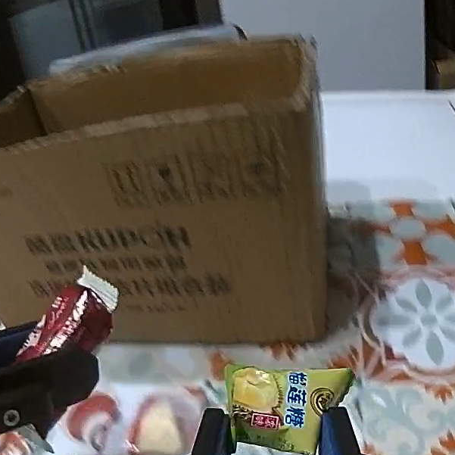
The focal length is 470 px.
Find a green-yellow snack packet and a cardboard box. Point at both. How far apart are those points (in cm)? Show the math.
Green-yellow snack packet: at (277, 408), depth ~ 11.3 cm
Cardboard box: at (172, 172), depth ~ 20.3 cm
Offset in the image plane ~ 9.6 cm
Depth offset = 20.3 - 11.3 = 9.0 cm
Straight-line distance = sqrt(offset in the image plane**2 + depth offset**2) = sqrt(9.6**2 + 9.0**2) = 13.2 cm
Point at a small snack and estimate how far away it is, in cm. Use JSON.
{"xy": [79, 312], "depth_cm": 14.4}
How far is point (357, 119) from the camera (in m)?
0.53
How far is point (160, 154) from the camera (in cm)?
19.7
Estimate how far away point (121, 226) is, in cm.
22.8
